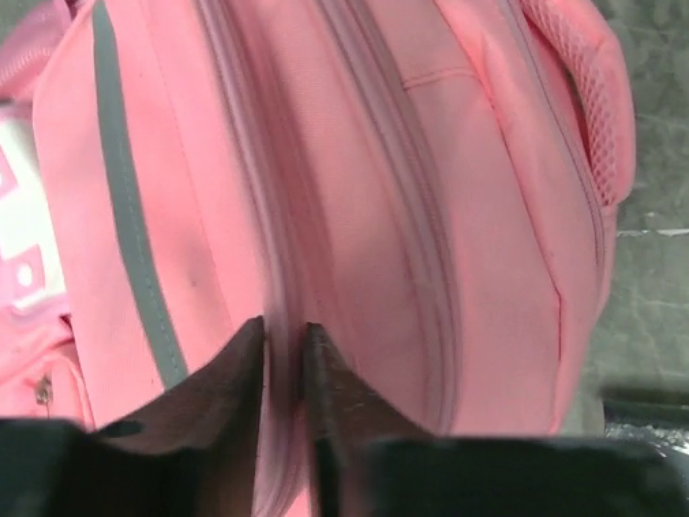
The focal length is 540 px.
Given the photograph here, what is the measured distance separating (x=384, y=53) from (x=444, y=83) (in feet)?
0.076

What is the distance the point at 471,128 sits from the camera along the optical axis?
0.186 m

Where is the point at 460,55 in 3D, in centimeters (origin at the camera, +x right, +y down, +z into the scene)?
(4.0, -7.1, 19.0)

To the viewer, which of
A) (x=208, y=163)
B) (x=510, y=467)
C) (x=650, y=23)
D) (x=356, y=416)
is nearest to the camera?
(x=510, y=467)

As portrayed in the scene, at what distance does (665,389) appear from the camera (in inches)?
10.20

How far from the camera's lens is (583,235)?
0.189 metres

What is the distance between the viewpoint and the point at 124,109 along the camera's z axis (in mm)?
198

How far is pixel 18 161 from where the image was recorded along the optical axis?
0.274 metres

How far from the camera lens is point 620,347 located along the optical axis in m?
0.265

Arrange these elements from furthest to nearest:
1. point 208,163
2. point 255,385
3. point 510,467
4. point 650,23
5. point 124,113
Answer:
point 650,23, point 124,113, point 208,163, point 255,385, point 510,467

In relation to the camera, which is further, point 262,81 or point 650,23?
point 650,23

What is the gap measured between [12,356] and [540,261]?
28.6 centimetres

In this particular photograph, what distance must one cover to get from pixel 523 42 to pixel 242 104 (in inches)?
3.85

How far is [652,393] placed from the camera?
0.261 meters

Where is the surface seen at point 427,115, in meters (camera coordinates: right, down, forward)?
(0.028, -0.049, 0.185)

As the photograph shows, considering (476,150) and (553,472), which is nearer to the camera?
(553,472)

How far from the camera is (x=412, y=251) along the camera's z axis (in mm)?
166

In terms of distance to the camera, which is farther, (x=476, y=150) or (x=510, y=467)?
(x=476, y=150)

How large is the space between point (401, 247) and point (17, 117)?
0.237 meters

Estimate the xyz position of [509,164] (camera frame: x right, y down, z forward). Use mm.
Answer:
(56, -32, 186)

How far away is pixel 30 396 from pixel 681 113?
1.196ft

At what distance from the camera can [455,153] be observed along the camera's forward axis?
0.184m

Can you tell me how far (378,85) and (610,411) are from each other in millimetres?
187
